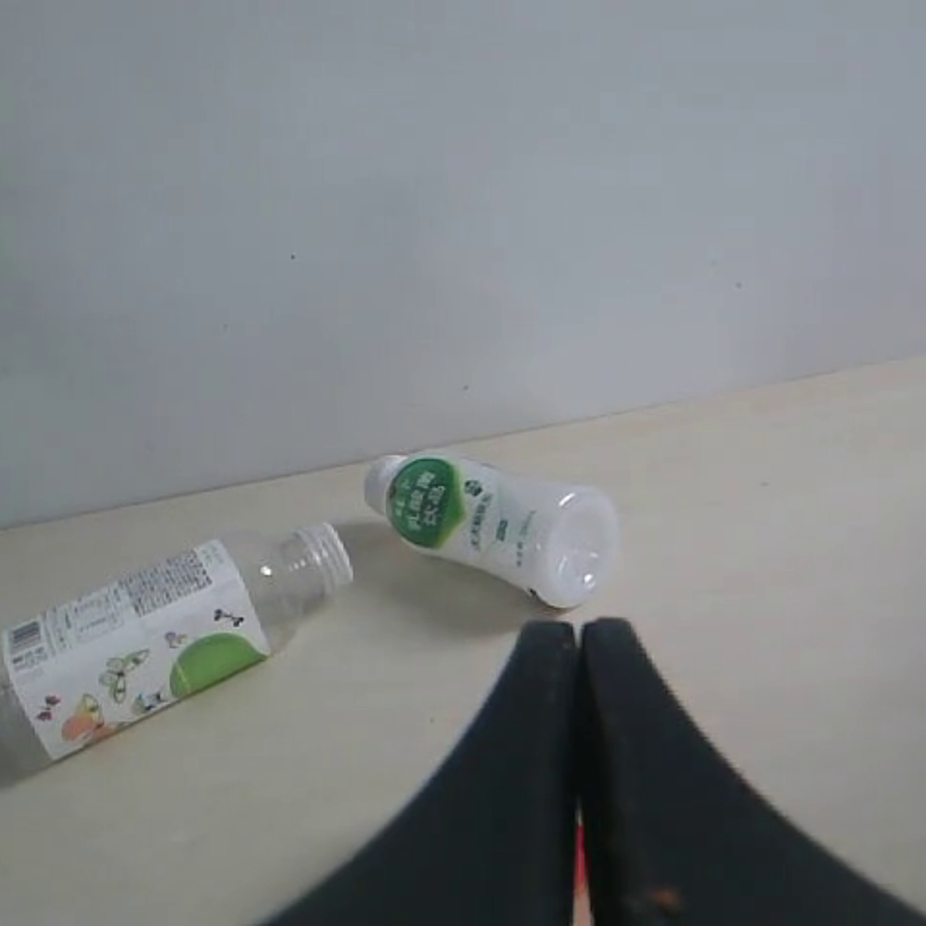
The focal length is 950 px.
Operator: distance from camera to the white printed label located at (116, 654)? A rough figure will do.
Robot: roughly 45 centimeters
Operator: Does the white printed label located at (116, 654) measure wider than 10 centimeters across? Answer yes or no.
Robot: no
